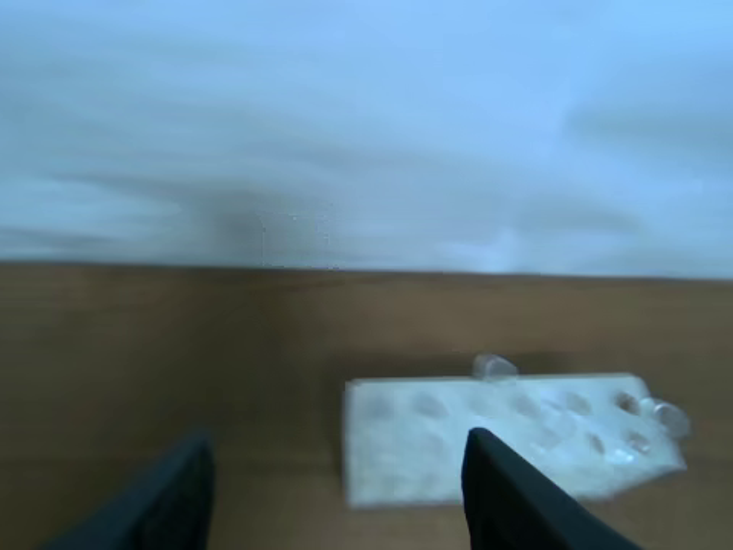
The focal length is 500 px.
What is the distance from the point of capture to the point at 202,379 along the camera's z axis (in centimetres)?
37.8

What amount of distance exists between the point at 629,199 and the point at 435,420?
0.239m

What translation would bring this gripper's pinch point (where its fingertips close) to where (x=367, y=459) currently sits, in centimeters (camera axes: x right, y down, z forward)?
(0.6, 6.4, 17.3)

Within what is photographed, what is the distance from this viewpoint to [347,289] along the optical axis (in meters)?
0.439

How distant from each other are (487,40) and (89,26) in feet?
0.725

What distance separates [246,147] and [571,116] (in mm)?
214

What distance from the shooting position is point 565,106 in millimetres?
318

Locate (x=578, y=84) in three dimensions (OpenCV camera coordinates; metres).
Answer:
(0.127, -0.115, 0.306)

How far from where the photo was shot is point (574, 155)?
13.81 inches

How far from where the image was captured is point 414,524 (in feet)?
1.092

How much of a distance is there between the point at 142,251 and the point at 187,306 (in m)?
0.066

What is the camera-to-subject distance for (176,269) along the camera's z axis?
17.20 inches

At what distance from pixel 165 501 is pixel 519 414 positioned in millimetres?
249

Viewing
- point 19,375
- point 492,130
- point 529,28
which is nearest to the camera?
point 529,28

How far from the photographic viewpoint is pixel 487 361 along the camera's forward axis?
1.309 feet

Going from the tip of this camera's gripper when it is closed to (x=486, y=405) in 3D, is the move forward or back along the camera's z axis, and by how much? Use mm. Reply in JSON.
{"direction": "forward", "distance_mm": 191}

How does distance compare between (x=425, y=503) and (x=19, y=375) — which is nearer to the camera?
(x=425, y=503)

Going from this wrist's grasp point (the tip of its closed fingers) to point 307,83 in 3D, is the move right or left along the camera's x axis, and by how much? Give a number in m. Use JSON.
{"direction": "left", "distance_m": 0.030}

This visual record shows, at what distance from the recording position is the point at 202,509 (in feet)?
0.289

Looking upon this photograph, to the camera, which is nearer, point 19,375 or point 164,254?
point 19,375

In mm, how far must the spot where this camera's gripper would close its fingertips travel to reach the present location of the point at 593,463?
239

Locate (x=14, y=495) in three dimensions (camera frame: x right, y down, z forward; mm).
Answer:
(-239, 150, 317)

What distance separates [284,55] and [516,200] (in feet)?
0.671

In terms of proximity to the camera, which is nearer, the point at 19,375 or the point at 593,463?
the point at 593,463

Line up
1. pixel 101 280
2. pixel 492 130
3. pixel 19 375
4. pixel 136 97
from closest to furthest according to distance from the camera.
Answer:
1. pixel 136 97
2. pixel 492 130
3. pixel 19 375
4. pixel 101 280

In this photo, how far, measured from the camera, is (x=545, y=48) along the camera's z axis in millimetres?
285

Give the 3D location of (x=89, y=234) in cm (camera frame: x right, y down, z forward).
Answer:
(-23.7, -3.5, 40.6)
